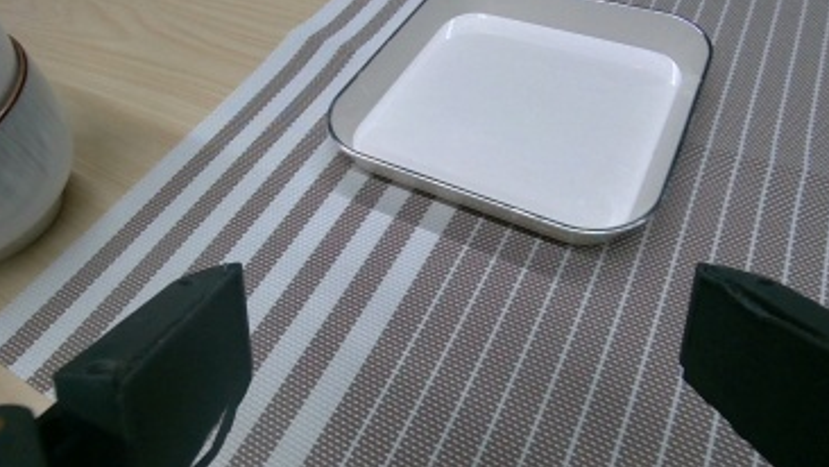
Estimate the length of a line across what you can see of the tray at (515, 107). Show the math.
Actual size: about 15.1 cm
Edges: (383, 46), (676, 149)
Apparent size = sqrt((676 - 383)^2 + (149 - 46)^2) = 311 px
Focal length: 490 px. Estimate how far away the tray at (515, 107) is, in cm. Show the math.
Depth = focal length * actual size / apparent size = 490 * 15.1 / 311 = 23.8 cm
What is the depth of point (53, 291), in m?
0.210
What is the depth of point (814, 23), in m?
0.266
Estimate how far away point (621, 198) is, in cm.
20.9
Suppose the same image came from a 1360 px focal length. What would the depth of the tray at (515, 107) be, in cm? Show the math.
Depth = focal length * actual size / apparent size = 1360 * 15.1 / 311 = 66.0 cm
